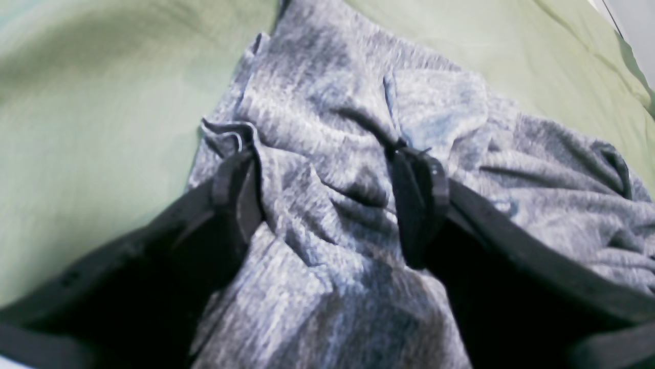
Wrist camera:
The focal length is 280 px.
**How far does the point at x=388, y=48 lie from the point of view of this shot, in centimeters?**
14.2 cm

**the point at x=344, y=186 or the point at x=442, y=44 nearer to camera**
the point at x=344, y=186

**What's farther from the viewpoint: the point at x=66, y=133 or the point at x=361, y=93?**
the point at x=361, y=93

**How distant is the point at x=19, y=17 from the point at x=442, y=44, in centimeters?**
20.6 cm

